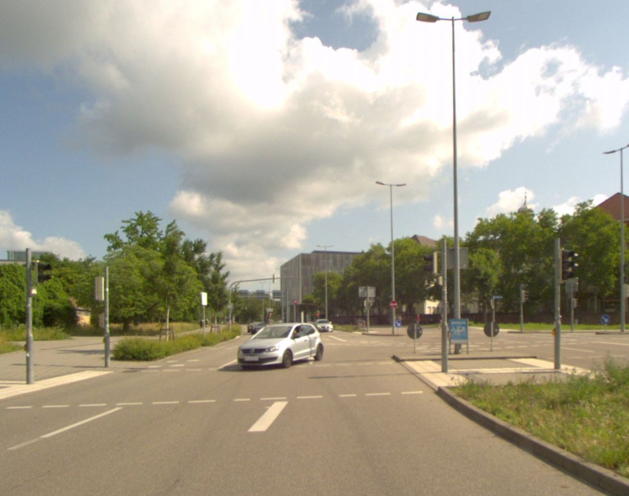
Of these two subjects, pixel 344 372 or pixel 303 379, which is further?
pixel 344 372

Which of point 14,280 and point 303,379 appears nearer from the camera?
point 303,379

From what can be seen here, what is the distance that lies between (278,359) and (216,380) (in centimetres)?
199

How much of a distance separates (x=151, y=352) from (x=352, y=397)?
1156cm

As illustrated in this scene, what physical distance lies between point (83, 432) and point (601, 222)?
7276 cm

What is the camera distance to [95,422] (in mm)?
7752

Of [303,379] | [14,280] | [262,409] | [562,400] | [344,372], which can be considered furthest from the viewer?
[14,280]

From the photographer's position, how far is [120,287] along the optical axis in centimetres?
3820

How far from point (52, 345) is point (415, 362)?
22326 millimetres

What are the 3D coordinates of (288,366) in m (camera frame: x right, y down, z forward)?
(-0.79, 3.80, 14.13)

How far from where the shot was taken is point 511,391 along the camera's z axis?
26.2 feet

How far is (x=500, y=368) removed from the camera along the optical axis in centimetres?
1237

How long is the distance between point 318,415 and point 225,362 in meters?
11.1

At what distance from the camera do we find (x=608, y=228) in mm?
63171

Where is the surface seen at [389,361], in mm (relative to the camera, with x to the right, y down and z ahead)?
(2689, 4043, 15489)

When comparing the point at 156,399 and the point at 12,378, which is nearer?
the point at 156,399

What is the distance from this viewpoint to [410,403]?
7871mm

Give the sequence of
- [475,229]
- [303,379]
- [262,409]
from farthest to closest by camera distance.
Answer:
1. [475,229]
2. [303,379]
3. [262,409]

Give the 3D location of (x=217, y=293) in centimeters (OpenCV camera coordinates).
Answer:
(-694, 346, 3358)

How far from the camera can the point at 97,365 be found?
17066mm

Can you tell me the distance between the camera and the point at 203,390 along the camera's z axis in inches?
425

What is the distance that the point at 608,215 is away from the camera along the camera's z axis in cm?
6527

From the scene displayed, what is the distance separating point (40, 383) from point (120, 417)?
20.7ft
